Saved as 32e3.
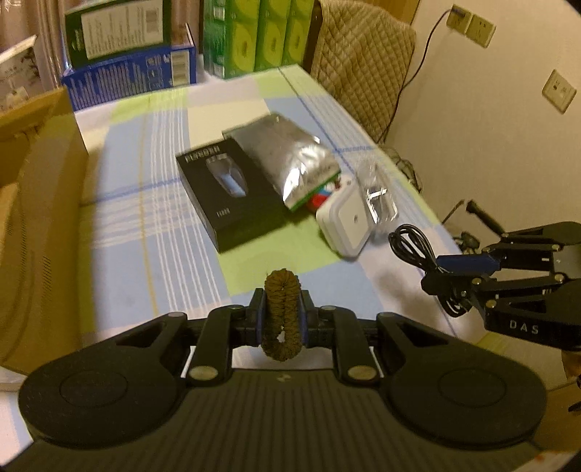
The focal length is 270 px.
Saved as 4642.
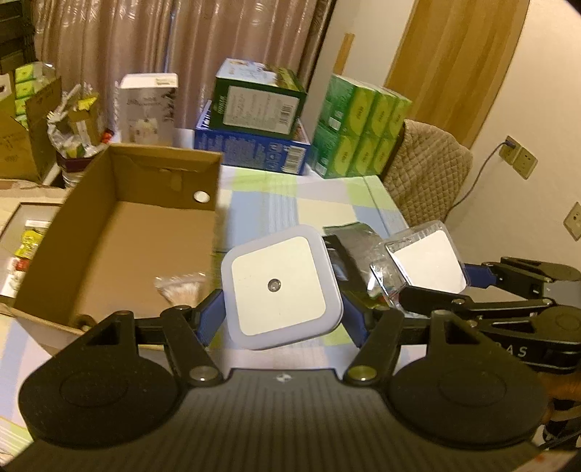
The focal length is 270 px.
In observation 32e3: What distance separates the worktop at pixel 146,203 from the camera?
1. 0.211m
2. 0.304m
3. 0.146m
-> 2
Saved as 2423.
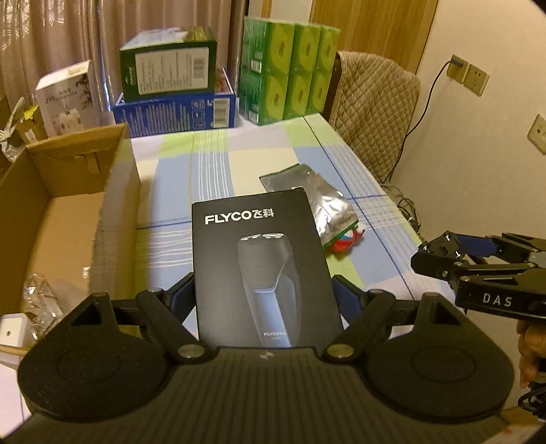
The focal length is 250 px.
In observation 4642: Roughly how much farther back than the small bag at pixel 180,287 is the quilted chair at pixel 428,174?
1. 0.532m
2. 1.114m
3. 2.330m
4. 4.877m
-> 1
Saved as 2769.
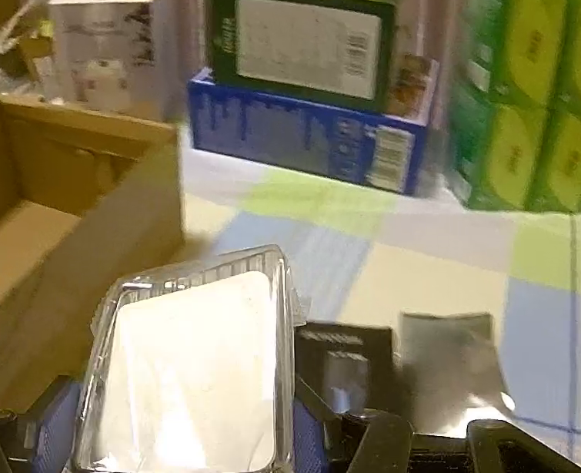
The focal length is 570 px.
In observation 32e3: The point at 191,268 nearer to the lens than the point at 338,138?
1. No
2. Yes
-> 2
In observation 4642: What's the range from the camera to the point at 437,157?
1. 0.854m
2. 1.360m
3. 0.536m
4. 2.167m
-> 1
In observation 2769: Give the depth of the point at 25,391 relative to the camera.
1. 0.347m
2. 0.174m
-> 1
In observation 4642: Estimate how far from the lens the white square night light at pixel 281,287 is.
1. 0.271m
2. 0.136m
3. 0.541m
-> 2
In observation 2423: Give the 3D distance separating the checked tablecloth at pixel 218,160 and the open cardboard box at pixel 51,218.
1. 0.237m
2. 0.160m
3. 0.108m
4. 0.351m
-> 4
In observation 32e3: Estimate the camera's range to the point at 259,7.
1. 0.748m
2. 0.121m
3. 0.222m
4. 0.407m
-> 4
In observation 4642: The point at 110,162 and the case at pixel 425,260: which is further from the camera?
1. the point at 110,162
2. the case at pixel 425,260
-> 1
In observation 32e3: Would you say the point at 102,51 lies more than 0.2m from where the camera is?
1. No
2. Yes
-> 2
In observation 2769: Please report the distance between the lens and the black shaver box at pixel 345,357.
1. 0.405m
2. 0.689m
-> 1
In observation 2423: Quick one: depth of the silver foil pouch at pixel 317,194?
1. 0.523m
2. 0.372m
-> 2
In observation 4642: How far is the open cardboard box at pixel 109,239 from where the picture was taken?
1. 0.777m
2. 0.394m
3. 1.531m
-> 2
